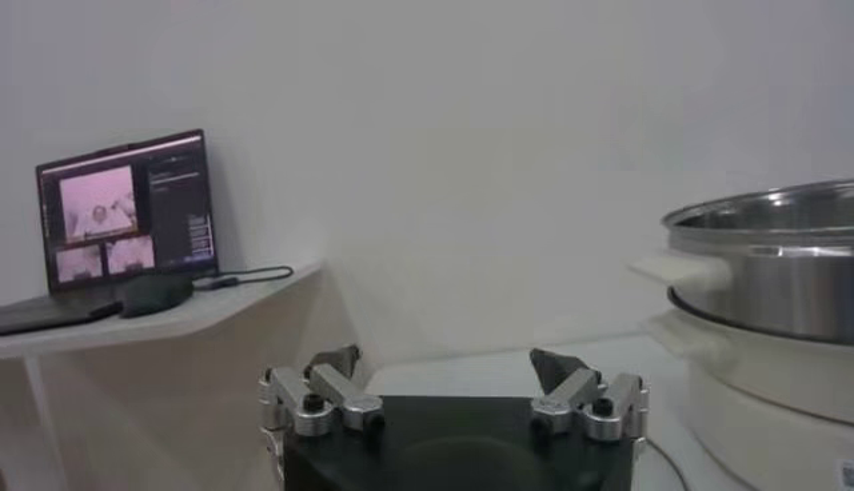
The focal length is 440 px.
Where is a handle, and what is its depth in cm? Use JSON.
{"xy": [674, 268], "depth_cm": 35.7}
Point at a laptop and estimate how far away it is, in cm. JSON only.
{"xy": [123, 195], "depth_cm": 78.7}
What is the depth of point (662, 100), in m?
0.645
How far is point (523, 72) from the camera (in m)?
0.676
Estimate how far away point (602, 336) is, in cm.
70.5
